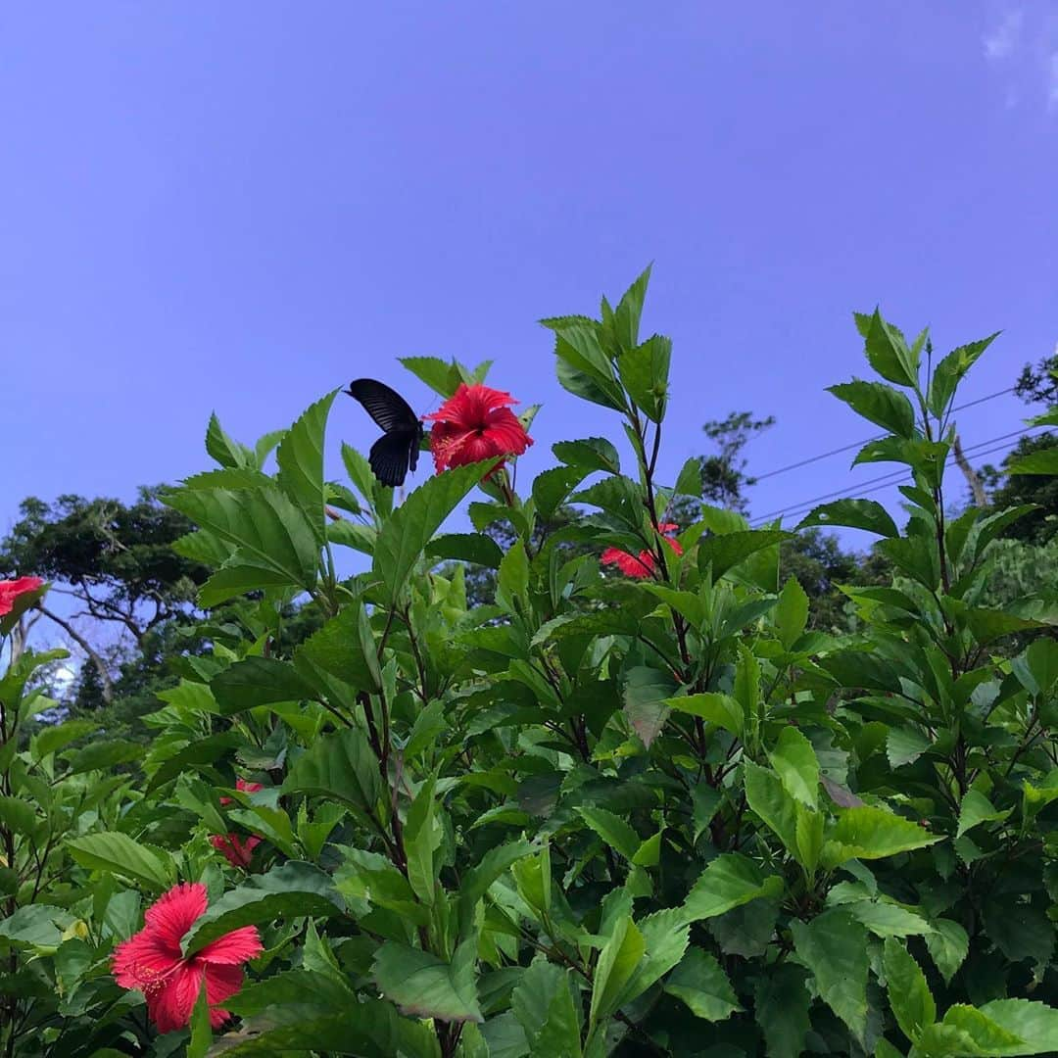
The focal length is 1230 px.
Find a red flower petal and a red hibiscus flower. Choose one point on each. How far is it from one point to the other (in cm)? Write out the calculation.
Red flower petal: pixel (176, 912), depth ≈ 83.2 cm
Red hibiscus flower: pixel (177, 968), depth ≈ 80.8 cm
Difference across the image ≈ 3.0 cm
Depth difference = 83.2 - 80.8 = 2.4 cm
Distance = sqrt(difference across the image^2 + depth difference^2) = sqrt(3.0^2 + 2.4^2) = 3.8 cm
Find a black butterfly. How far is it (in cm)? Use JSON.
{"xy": [395, 428], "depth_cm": 94.0}
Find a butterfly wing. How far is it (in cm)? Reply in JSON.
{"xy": [384, 406], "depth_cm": 93.9}
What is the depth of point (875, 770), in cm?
87.9
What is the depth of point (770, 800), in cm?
69.9
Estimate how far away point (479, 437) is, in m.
0.943
